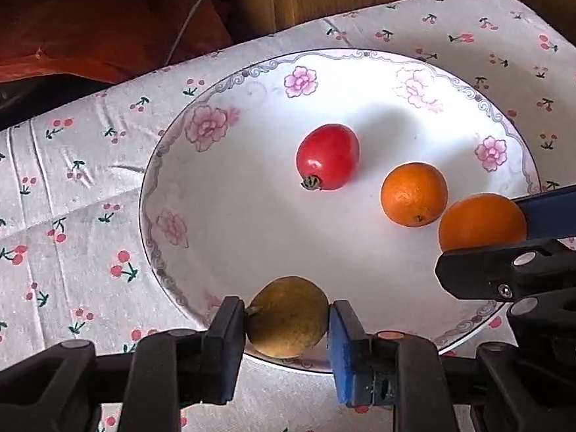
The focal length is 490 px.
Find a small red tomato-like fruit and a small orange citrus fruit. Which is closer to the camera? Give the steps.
Small red tomato-like fruit: at (329, 153), depth ~ 22.8 cm
Small orange citrus fruit: at (413, 198), depth ~ 20.7 cm
Comparison: 20.7 < 22.8
Closer: small orange citrus fruit
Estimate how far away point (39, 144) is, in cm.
27.4
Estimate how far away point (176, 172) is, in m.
0.235
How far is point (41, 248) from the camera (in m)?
0.235
